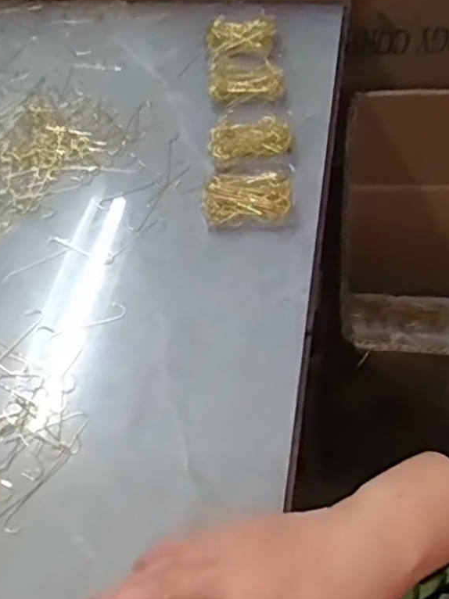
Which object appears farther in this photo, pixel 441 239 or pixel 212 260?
pixel 441 239

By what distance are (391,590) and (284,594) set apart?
2.14 inches

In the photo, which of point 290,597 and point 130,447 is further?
point 130,447

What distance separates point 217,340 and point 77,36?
0.451 meters

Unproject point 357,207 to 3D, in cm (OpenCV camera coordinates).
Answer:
(18.6, -12.9, 87.2)

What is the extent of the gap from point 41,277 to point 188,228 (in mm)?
129

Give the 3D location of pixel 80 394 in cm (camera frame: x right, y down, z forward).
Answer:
(-10.4, 6.8, 44.8)

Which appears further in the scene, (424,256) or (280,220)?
(424,256)

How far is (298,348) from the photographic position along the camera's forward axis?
0.459 m

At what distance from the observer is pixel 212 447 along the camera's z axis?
425 millimetres

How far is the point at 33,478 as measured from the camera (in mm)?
417

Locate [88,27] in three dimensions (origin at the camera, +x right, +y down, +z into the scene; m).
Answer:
(-0.161, -0.321, 0.713)

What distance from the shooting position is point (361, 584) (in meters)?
0.324

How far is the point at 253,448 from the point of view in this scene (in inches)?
16.58

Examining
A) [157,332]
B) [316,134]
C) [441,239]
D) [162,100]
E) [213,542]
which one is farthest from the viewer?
[441,239]

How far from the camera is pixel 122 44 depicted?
0.680 meters

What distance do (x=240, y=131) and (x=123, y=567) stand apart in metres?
0.370

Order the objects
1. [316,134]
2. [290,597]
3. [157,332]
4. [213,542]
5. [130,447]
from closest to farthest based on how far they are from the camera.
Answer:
[290,597]
[213,542]
[130,447]
[157,332]
[316,134]

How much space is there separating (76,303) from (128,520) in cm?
17.6

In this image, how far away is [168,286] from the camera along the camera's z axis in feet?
1.603

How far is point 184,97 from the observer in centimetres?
61.9

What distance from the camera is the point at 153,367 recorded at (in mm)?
459

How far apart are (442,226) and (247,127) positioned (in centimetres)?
44.0
